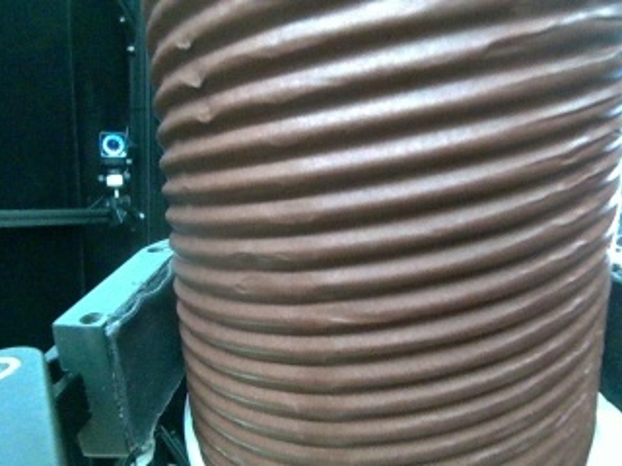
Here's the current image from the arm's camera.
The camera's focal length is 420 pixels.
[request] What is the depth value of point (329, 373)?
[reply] I'd say 5.4 centimeters.
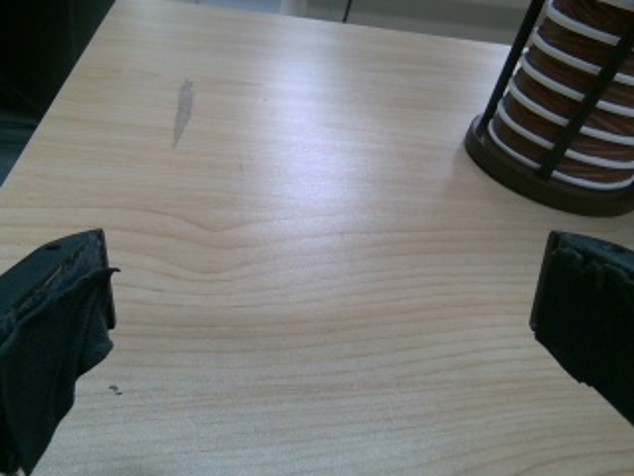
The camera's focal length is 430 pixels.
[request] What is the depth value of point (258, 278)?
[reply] I'd say 16.8 centimeters.
